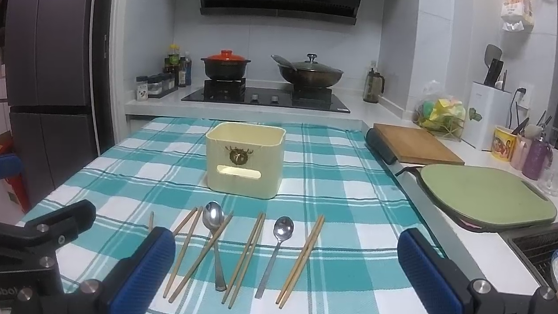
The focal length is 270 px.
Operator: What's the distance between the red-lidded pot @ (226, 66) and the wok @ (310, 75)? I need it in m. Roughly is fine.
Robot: 0.39
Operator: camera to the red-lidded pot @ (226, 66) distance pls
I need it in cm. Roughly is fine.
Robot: 120
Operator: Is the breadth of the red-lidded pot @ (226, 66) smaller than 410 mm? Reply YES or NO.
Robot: YES
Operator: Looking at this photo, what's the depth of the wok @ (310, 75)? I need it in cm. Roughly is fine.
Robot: 116
